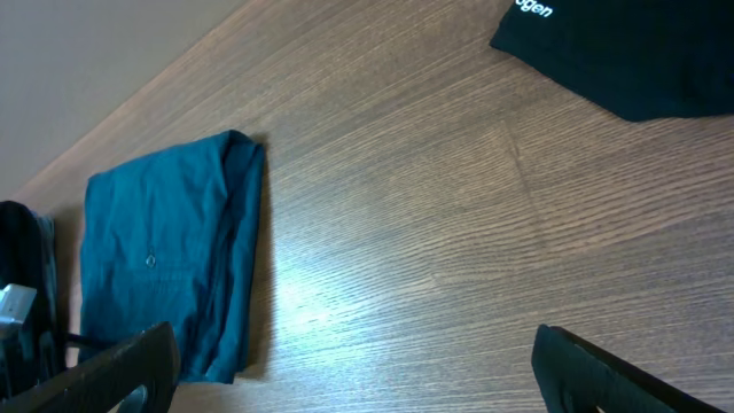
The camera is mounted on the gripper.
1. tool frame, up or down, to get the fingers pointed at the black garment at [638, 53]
Up.
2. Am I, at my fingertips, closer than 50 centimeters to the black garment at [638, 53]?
Yes.
